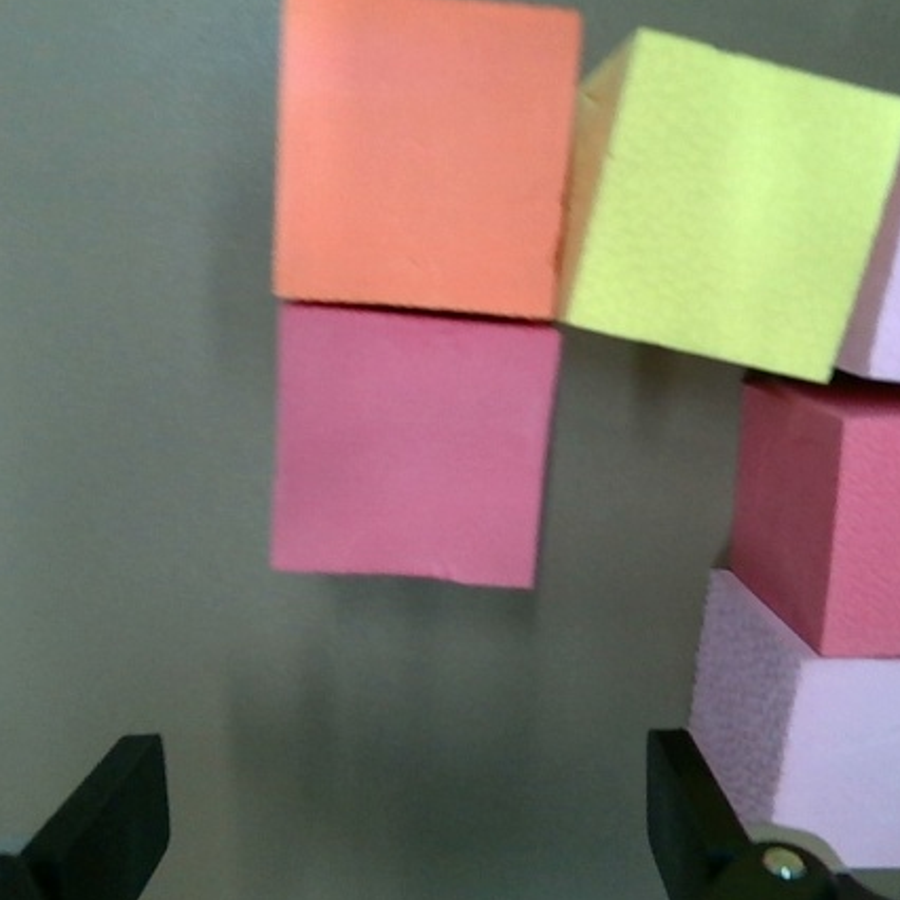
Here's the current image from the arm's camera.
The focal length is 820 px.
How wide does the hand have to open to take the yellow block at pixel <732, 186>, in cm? 6.2
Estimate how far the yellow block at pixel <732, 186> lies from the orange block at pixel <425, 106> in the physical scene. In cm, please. 6.3
